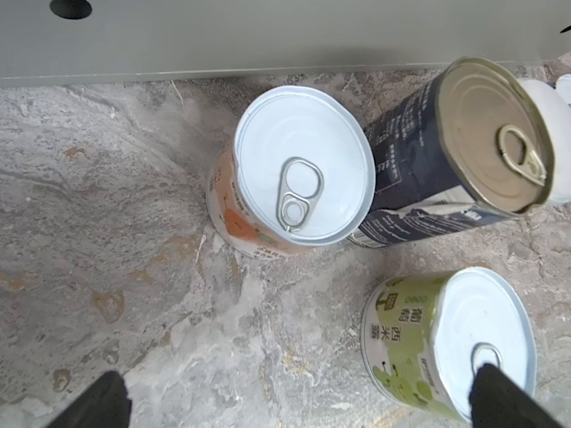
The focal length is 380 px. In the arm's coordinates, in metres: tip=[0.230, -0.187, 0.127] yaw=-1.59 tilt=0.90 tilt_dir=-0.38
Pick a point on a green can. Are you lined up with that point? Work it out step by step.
Green can: pixel (449, 322)
Going straight down, the gripper lands at: (201, 358)
Offset right in the image: about 0.112 m
Offset up in the image: about 0.015 m
Image right, in the arm's axes = (cos(yaw), sin(yaw)) = (cos(-1.59), sin(-1.59)) = (-0.019, -1.000)
Image up, in the arm's axes = (-sin(yaw), cos(yaw)) = (1.000, -0.019)
Move = offset right * image right + offset up * image up = 0.112 * (-0.019, -1.000) + 0.015 * (1.000, -0.019) = (0.013, -0.112) m
New position = tip + move = (0.230, -0.187) + (0.013, -0.112) = (0.243, -0.299) m
Distance to move = sqrt(0.013^2 + (-0.112)^2) = 0.113 m
Lined up (within 0.02 m)? 0.113 >= 0.02, so no
